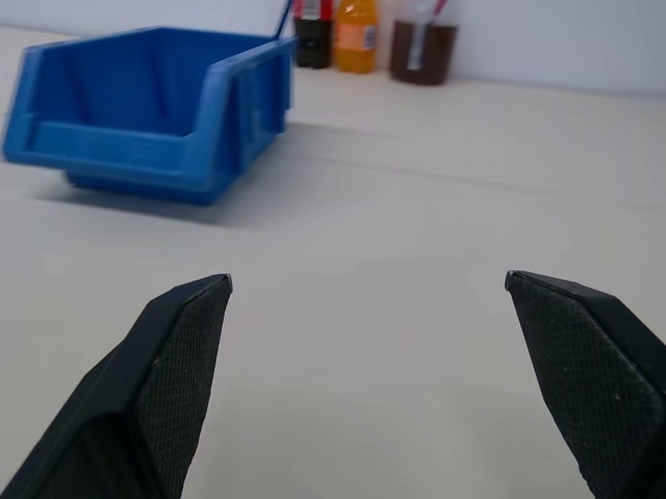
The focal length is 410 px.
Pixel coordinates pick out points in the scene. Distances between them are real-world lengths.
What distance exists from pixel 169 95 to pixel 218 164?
167 mm

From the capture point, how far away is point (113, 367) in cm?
6.2

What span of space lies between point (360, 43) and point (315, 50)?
0.063 metres

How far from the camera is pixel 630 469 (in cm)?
6.2

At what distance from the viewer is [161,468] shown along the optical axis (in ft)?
0.208

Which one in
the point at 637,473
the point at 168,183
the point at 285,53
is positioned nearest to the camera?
the point at 637,473

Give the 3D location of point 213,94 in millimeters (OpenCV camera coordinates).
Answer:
(-62, -84, 220)

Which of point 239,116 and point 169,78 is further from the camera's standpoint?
point 169,78

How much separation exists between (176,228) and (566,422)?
0.666 ft

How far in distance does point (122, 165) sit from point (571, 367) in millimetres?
227

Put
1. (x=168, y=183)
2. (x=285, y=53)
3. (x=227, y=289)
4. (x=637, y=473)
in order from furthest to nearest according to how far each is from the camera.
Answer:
(x=285, y=53) → (x=168, y=183) → (x=227, y=289) → (x=637, y=473)

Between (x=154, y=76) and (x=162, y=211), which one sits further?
(x=154, y=76)

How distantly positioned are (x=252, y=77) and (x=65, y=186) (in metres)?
0.137

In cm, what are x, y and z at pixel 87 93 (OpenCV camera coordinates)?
(-16.1, -10.5, 27.0)

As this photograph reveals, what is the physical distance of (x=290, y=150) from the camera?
0.328 m

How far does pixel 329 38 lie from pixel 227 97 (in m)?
0.397

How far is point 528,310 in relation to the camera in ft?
0.308

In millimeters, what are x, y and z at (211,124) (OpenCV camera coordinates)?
(-63, -67, 218)

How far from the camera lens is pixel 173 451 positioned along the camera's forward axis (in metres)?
0.068

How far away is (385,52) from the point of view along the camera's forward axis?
0.583 m

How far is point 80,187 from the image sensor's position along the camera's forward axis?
255 mm

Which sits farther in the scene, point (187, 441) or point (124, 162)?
point (124, 162)

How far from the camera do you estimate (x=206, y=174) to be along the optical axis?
21.6 cm
